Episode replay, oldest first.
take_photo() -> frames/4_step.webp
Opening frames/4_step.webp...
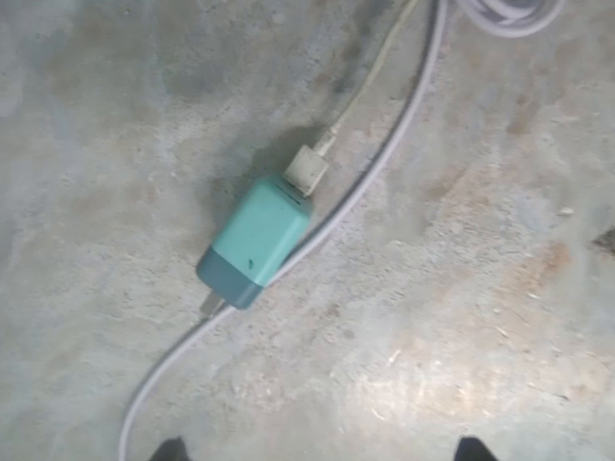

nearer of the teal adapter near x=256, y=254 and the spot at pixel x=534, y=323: The teal adapter near x=256, y=254.
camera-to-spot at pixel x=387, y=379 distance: 23 cm.
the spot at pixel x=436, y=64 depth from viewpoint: 19 cm.
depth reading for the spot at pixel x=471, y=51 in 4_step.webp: 19 cm.
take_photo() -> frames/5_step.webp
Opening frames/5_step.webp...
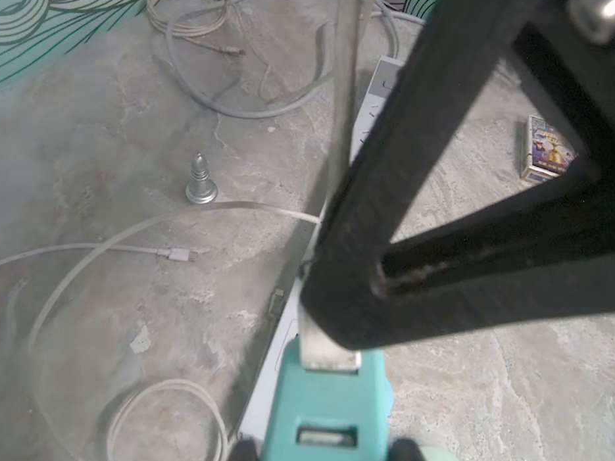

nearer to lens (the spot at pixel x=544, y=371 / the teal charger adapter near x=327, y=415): The teal charger adapter near x=327, y=415.
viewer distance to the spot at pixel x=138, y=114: 47 cm.
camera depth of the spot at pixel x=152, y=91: 50 cm.
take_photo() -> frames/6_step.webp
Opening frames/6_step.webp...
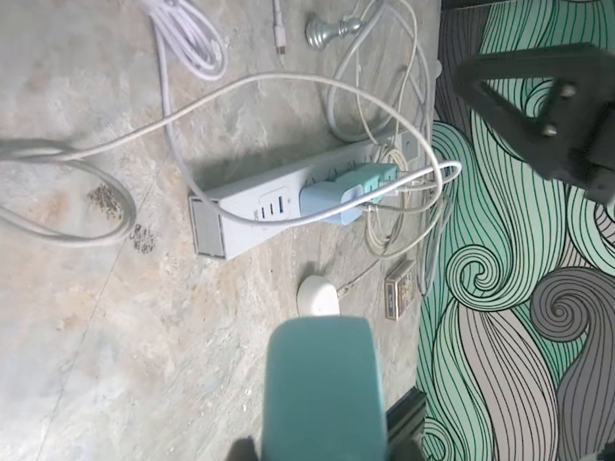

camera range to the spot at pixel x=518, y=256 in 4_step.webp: 20 cm.
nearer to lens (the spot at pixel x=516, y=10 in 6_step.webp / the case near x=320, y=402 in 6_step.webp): The case near x=320, y=402 in 6_step.webp.
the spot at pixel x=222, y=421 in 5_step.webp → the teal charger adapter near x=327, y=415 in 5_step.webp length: 26 cm.
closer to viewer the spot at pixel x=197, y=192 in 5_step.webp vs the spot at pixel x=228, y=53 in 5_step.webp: The spot at pixel x=197, y=192 in 5_step.webp.
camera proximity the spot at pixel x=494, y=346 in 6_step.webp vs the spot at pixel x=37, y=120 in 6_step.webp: The spot at pixel x=37, y=120 in 6_step.webp.
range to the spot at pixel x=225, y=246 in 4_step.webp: 18 cm.
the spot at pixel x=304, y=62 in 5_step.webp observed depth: 56 cm.
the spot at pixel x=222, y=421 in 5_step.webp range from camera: 33 cm.
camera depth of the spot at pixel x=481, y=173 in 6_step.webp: 82 cm.
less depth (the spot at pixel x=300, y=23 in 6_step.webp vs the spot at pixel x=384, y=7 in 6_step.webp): The spot at pixel x=300, y=23 in 6_step.webp.
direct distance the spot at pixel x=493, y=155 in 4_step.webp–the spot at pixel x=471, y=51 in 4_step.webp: 4 cm.
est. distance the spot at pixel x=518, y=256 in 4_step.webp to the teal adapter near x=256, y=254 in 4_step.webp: 12 cm.
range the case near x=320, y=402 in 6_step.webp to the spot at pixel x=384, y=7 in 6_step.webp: 58 cm.
